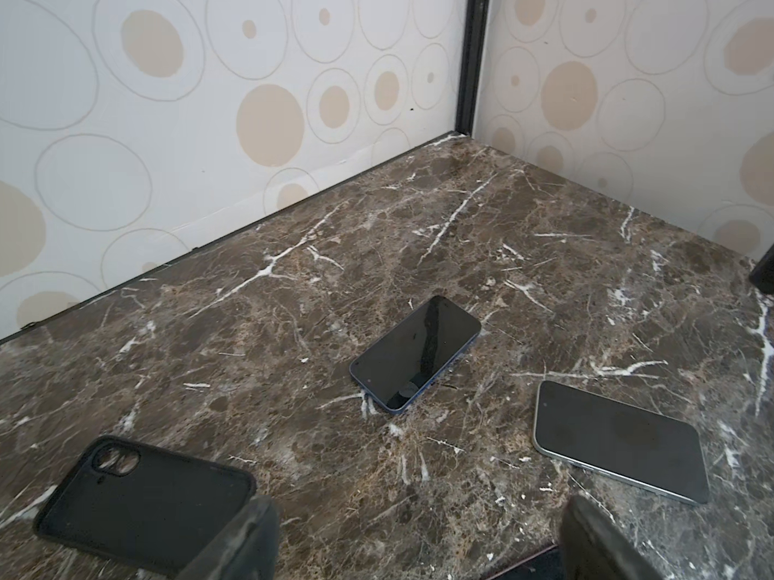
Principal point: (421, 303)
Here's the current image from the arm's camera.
where's the blue-edged phone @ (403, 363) relative to the fingertips? xyz in metres, axes x right, y up, z backward Answer: [-0.015, -0.003, -0.282]
